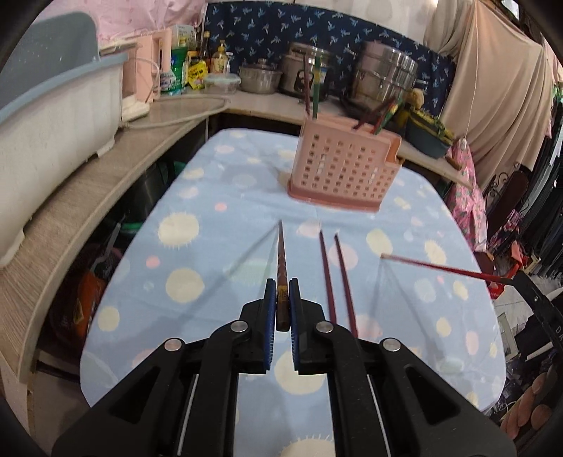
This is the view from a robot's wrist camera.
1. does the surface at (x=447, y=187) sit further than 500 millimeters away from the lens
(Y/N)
Y
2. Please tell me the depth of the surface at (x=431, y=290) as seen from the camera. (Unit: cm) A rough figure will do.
approx. 28 centimeters
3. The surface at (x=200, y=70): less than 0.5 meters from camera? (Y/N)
N
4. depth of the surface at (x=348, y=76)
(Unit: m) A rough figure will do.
approx. 0.96 meters
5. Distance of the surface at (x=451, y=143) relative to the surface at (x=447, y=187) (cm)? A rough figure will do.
approx. 24 centimeters
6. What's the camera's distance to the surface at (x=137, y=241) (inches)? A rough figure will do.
approx. 10 inches
